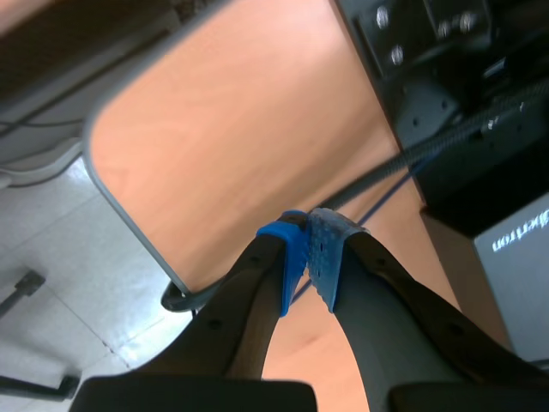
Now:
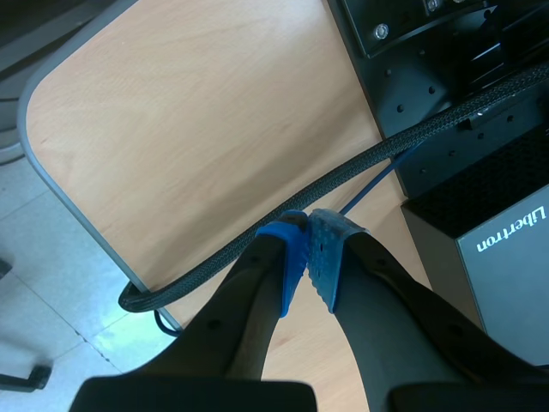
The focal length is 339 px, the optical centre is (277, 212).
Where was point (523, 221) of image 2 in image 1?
[535, 222]
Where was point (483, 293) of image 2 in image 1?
[500, 291]
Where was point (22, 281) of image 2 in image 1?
[54, 293]
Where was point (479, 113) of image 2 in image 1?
[490, 124]
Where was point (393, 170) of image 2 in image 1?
[411, 179]
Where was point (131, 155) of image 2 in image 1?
[177, 170]
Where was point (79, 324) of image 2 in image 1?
[106, 335]
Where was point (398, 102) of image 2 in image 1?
[414, 117]
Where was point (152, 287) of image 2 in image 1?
[193, 289]
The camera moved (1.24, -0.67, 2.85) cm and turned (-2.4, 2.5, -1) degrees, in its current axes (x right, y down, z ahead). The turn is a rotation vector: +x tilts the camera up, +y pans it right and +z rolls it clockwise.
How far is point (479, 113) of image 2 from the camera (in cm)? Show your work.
Match in image 1: (490, 124)
Lens distortion: small
With the camera's turn undone = (490, 124) rotated by (2.4, -2.5, 1) degrees = (474, 115)
Disparity in x = 474 − 479 = -5 px, too small to triangulate
Estimated depth ≈ 27.6 cm
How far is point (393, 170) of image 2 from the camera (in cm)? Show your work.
Match in image 1: (411, 179)
Lens distortion: small
With the camera's turn undone = (411, 179) rotated by (2.4, -2.5, 1) degrees = (395, 167)
Disparity in y = 167 − 170 = -3 px, too small to triangulate
Estimated depth ≈ 29.5 cm
